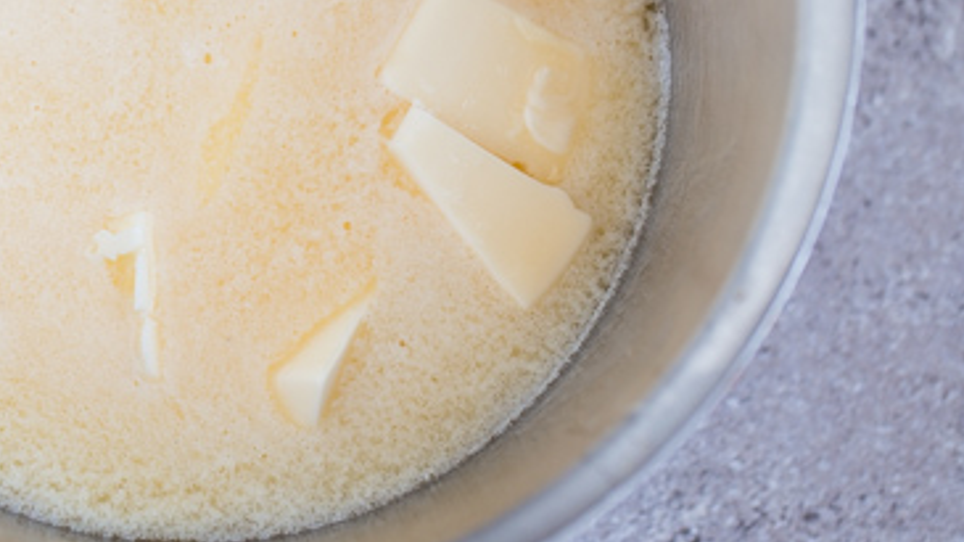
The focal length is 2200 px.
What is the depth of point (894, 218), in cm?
37.0
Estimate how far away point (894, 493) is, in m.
0.374
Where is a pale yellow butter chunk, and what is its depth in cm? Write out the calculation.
Position in the image: (492, 77)
Endpoints: (413, 19), (571, 133)
Size in the image = √((571 - 413)² + (133 - 19)²) = 195 px
Real size ≈ 2.8 cm
Depth = focal length · real size / size in the image = 2200 · 2.8 / 195 = 31.6 cm
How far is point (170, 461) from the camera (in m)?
0.319
